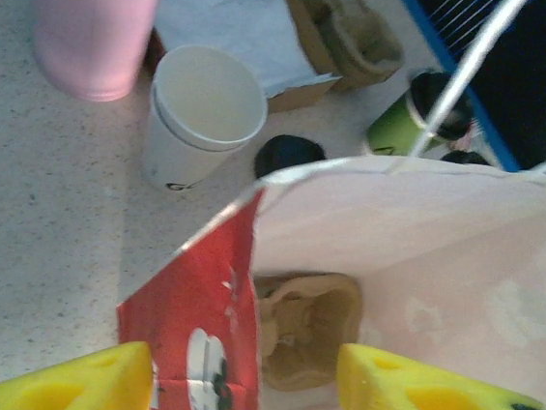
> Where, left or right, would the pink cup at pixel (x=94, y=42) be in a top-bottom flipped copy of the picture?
Left.
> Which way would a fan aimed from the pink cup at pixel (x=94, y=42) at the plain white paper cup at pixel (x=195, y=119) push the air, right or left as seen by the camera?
Right.
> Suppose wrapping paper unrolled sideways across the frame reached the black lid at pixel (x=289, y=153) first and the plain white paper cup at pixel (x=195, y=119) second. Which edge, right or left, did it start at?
Right.
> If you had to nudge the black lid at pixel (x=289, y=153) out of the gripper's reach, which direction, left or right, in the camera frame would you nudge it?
Right.
